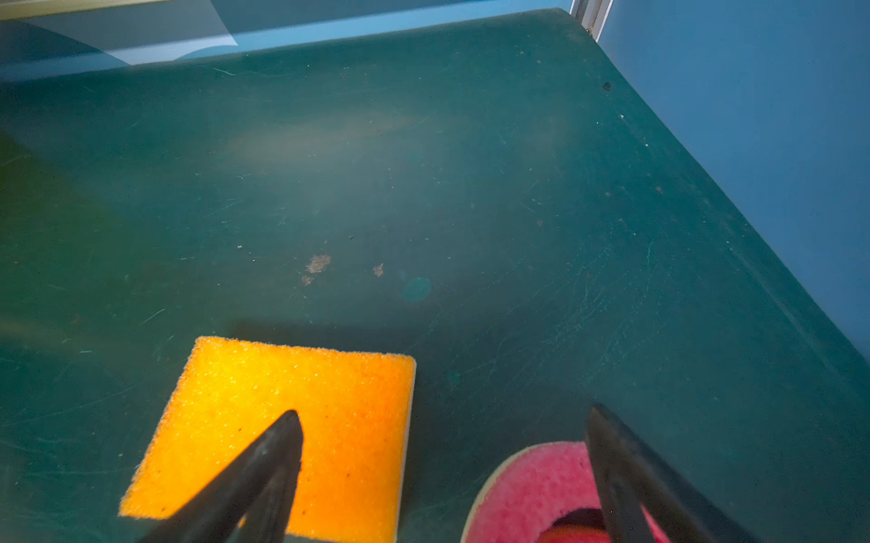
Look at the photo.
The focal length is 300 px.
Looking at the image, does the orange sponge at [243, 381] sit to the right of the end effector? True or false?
False.

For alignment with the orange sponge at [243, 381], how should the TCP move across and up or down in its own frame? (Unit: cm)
The in-plane displacement from the gripper axis to the orange sponge at [243, 381] amounts to 9.5 cm left and 3.6 cm down.

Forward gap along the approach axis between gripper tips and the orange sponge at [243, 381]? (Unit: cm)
Along where the gripper points, the separation between its tips and the orange sponge at [243, 381] is 4.6 cm.

